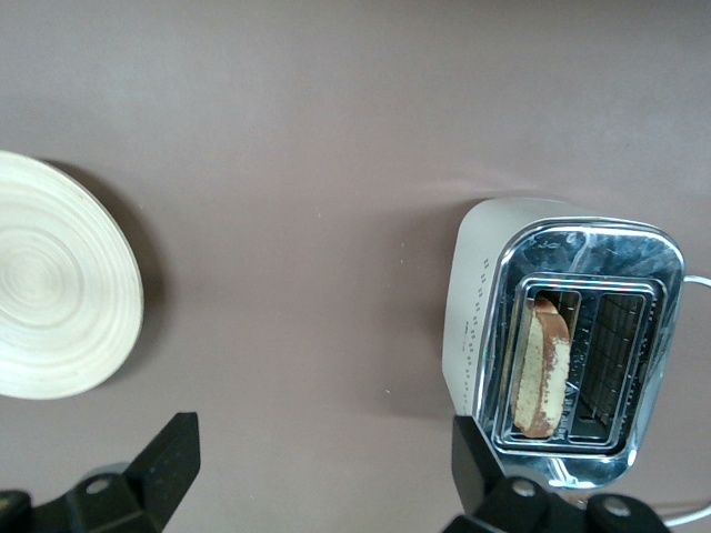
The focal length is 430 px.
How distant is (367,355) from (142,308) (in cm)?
27.4

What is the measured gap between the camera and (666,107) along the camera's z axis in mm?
475

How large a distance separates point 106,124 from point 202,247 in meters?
0.17

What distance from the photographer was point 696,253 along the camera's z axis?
51.6 cm

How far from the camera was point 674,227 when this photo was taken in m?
0.51

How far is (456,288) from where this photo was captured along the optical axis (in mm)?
481

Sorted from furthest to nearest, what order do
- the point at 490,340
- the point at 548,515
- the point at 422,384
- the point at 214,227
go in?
the point at 422,384
the point at 214,227
the point at 490,340
the point at 548,515

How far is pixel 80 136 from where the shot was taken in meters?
0.49

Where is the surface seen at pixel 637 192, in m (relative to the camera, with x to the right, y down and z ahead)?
(0.326, -0.088, 0.498)

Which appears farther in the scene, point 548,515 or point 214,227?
point 214,227

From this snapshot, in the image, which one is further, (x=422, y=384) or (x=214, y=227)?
(x=422, y=384)

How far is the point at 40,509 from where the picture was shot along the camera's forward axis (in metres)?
0.10

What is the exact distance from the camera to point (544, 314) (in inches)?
13.53

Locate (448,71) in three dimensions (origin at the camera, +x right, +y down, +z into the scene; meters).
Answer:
(0.098, -0.215, 0.468)

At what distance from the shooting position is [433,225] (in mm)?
509

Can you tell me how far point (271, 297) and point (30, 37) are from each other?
0.38 meters

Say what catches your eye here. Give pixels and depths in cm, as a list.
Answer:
- bread [541, 362]: 33.6 cm

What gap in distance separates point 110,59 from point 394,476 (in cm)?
62.5
